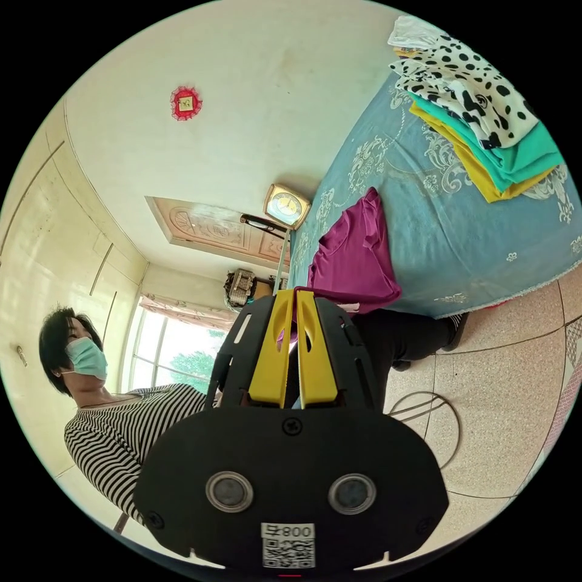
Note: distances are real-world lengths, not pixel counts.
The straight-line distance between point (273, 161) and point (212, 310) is 9.8 feet.
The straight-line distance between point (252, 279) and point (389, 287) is 8.8 feet.
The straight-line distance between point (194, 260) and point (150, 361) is 8.4 feet.
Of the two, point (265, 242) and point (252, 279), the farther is point (252, 279).
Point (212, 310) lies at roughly 10.7 feet from the camera.
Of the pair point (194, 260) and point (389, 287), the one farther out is point (194, 260).
